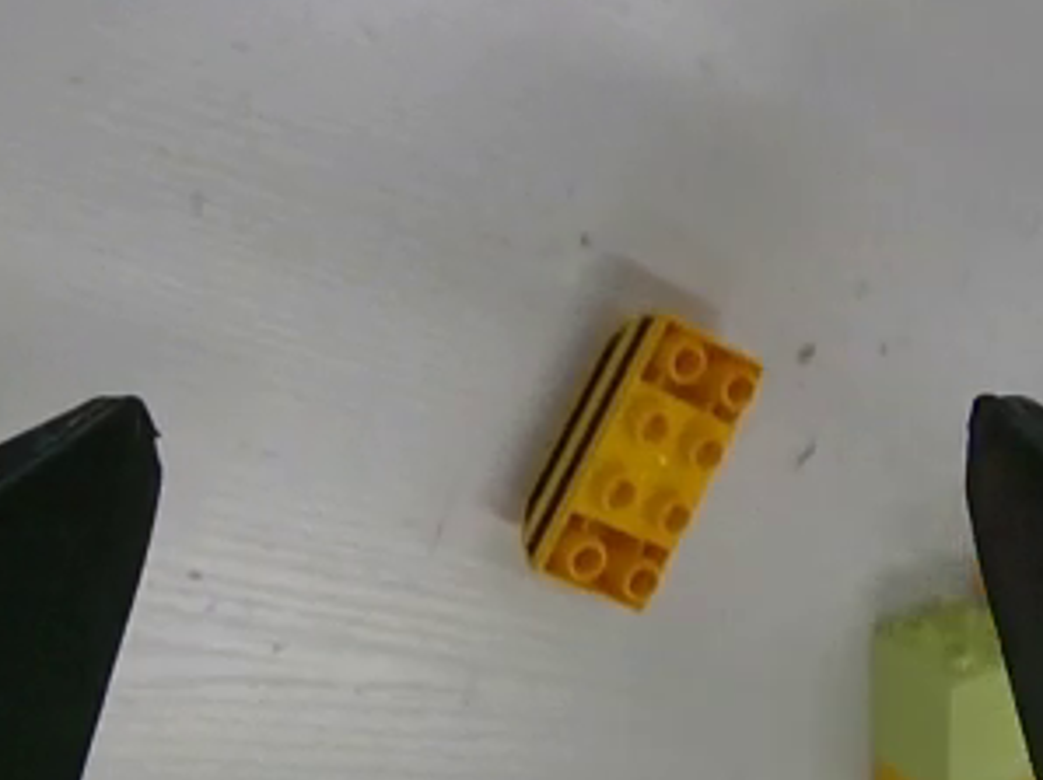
<question>Would a robot that believes the light green brick @ (950, 729) is further right than the orange brick @ (645, 459) in this view be mistaken?
Options: no | yes</question>
<answer>no</answer>
<question>Sliding a ruler held flat across the picture from its top edge downward, which of the light green brick @ (950, 729) or the orange brick @ (645, 459) does the ruler reach first?
Options: the orange brick | the light green brick</question>
<answer>the orange brick</answer>
<question>If the box drawn around the orange brick @ (645, 459) is expanded until it covers the light green brick @ (950, 729) too, which vertical edge of the box stays where it was, the left or right one?
Options: right | left</question>
<answer>left</answer>
<question>If pixel rows were numbered from the bottom of the photo upward, which of the orange brick @ (645, 459) or the light green brick @ (950, 729) would sit on a lower-numbered row?
Options: the orange brick | the light green brick</question>
<answer>the light green brick</answer>
